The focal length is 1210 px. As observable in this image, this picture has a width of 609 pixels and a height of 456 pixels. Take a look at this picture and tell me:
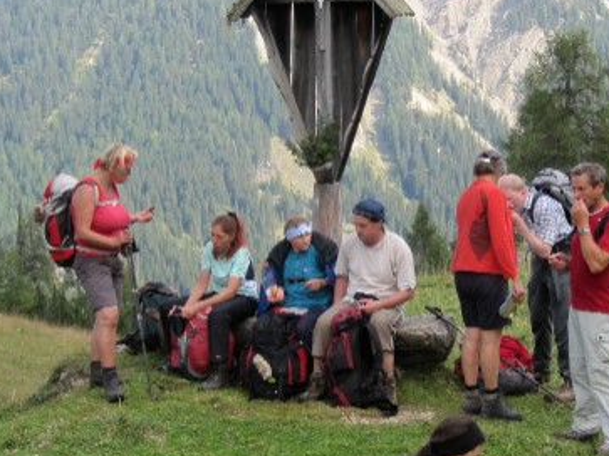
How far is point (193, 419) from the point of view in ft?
36.4

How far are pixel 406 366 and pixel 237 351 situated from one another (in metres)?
1.72

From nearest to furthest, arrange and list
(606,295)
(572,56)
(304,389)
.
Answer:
(606,295) → (304,389) → (572,56)

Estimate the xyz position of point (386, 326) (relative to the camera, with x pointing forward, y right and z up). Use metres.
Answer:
(11.36, 0.77, -0.92)

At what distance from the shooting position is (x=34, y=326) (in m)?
37.1

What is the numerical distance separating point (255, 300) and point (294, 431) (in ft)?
5.98

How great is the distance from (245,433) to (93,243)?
87.4 inches

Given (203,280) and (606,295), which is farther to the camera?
(203,280)

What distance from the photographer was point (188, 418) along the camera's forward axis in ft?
36.5

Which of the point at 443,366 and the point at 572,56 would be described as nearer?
the point at 443,366

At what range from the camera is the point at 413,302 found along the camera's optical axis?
17.7 metres

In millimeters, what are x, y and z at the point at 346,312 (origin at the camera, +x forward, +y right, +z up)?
(11318, 392, -790)

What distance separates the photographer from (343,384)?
11573mm

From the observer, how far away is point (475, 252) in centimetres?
1076

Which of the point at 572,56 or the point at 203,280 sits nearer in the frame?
the point at 203,280

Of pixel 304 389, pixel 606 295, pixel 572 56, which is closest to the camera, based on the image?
pixel 606 295

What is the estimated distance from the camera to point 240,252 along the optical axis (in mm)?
12223

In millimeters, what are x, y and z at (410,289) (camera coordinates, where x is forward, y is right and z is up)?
(11320, 990, -574)

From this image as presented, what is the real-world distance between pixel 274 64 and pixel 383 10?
1.34 metres

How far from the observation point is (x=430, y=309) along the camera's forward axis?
12.4m

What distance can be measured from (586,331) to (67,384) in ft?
18.0

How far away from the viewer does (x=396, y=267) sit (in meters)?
11.3

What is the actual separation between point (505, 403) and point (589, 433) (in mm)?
1406
